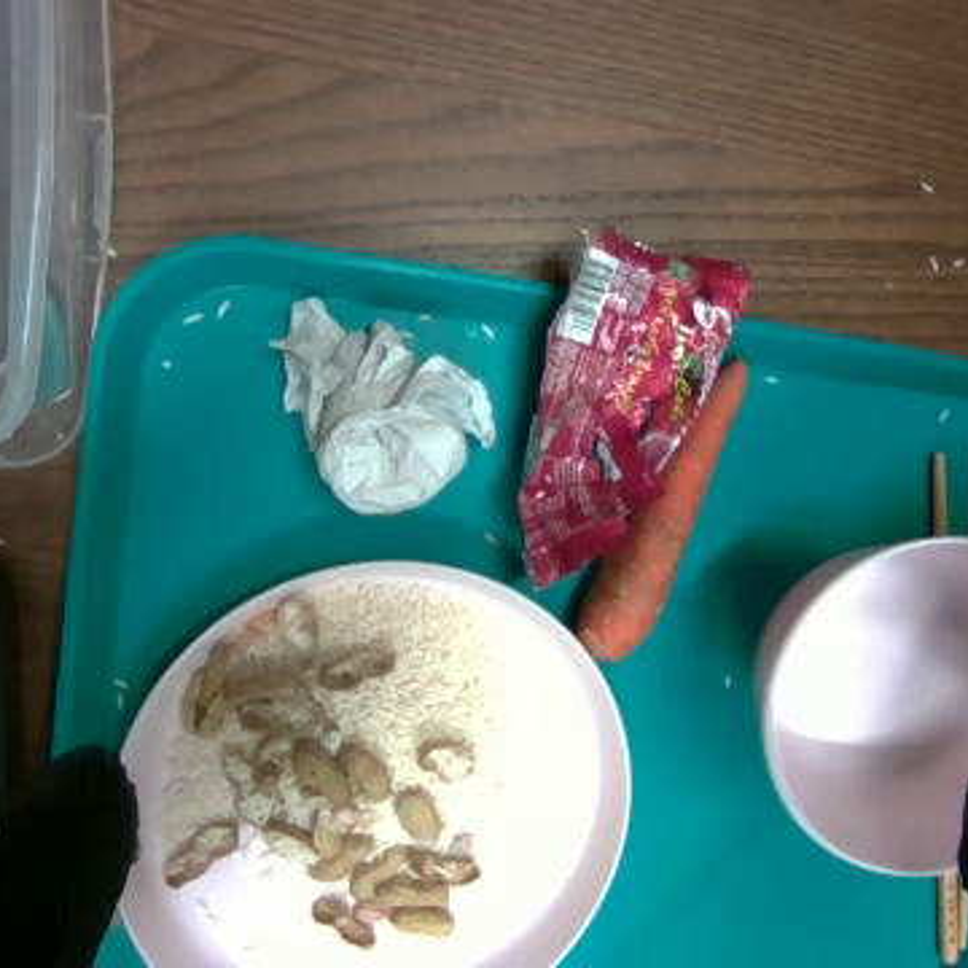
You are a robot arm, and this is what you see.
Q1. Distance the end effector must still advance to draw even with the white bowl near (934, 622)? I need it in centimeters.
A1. 21.5 centimeters.

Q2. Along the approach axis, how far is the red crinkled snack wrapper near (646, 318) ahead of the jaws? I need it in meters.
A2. 0.241 meters.

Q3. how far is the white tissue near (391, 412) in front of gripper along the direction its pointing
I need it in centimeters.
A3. 20.7 centimeters.

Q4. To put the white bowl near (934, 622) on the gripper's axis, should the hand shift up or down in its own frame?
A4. Down.

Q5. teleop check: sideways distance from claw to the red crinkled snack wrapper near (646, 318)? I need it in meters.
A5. Right 0.035 meters.

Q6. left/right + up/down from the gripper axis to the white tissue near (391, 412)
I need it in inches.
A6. Left 2.1 inches and down 1.4 inches.

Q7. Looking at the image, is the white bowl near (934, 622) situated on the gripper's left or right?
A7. Right.

